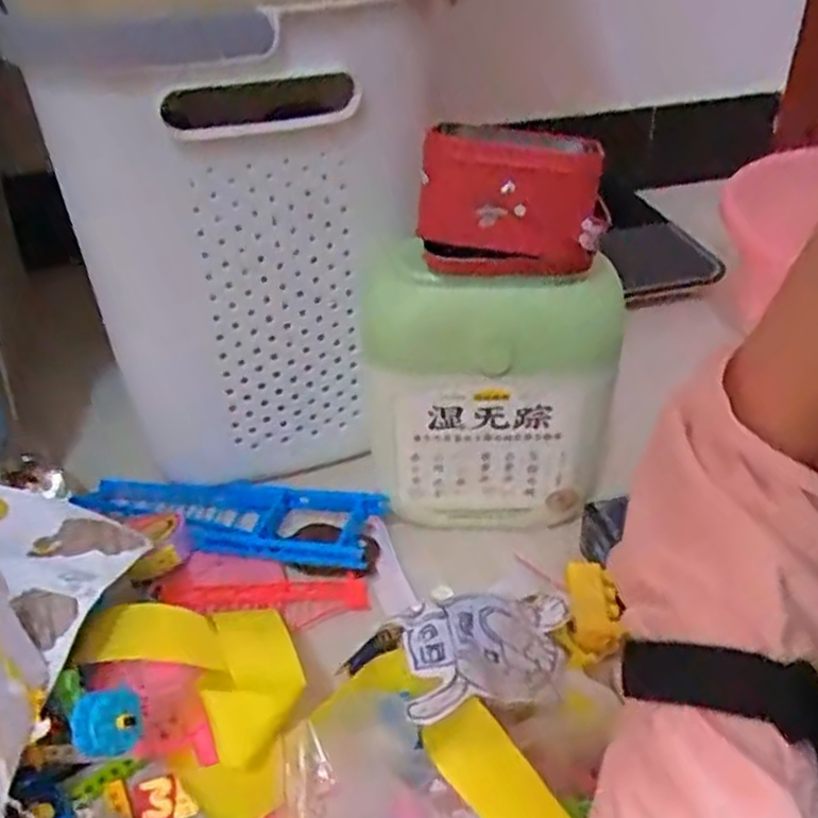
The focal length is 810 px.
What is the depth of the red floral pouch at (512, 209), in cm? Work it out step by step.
Opposite edges: (416, 220), (607, 219)
Real span ≈ 11.2 cm
Span in the image = √((607 − 416)² + (220 − 219)²) = 191 px
Distance = focal length × real span ÷ span in the image = 810 × 11.2 ÷ 191 = 47.5 cm
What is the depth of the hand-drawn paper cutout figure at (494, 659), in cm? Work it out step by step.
Opposite edges: (406, 659), (565, 659)
Real span ≈ 9.4 cm
Span in the image = 565 − 406 = 159 px
Distance = focal length × real span ÷ span in the image = 810 × 9.4 ÷ 159 = 47.9 cm
